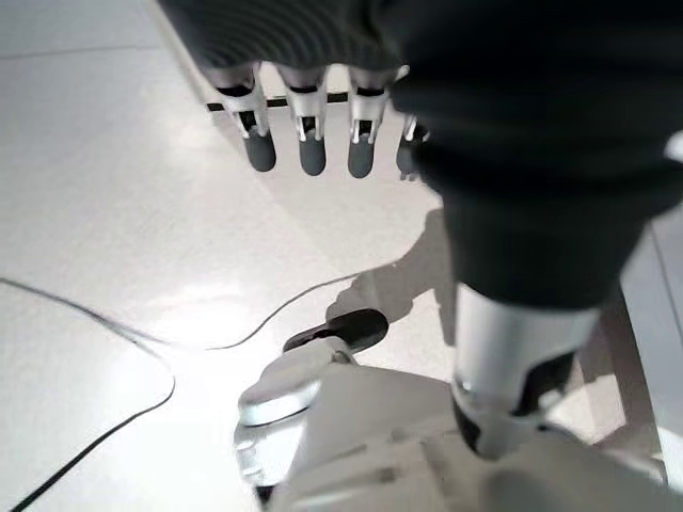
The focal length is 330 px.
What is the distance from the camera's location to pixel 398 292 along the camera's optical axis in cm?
64.8

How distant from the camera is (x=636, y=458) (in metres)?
0.611

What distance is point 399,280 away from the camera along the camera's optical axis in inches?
25.66

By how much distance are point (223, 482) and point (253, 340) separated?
240mm

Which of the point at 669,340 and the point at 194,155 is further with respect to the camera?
the point at 194,155

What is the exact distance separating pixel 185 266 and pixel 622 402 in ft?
2.853

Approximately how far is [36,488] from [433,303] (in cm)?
78.2

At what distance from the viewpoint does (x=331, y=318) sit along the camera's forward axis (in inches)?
25.08

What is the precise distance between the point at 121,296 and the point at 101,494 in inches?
13.32

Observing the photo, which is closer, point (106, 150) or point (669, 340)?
point (669, 340)

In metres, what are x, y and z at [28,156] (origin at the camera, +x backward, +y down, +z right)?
(-0.673, -0.254, -0.629)

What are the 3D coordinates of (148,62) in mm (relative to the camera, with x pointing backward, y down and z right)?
(-712, -469, -403)

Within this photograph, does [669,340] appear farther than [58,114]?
No

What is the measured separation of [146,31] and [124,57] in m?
0.076

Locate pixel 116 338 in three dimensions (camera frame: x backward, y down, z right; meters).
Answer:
(-0.616, 0.106, -0.410)

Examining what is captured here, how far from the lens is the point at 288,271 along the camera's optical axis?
2.135ft

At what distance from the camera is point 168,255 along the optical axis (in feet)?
2.121

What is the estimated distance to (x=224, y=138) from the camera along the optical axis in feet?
2.261

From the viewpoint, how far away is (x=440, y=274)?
653 millimetres

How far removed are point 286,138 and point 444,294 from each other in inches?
18.07

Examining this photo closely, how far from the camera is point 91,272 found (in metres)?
0.636
